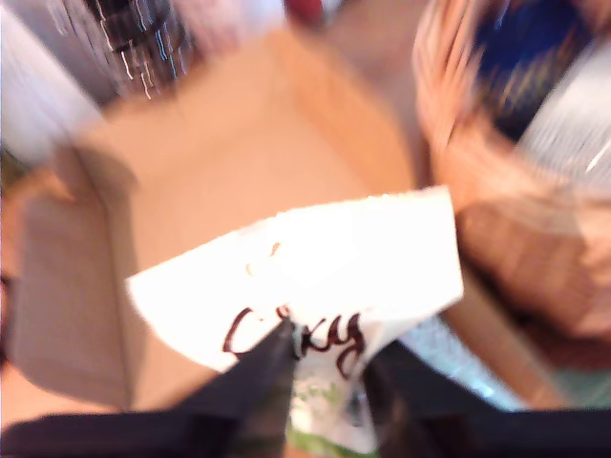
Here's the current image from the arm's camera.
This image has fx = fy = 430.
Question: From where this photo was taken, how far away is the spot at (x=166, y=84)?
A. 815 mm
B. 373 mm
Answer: B

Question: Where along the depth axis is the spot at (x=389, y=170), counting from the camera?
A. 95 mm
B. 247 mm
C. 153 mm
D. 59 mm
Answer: B

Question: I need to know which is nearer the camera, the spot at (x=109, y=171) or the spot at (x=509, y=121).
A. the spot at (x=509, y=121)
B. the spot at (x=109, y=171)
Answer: A

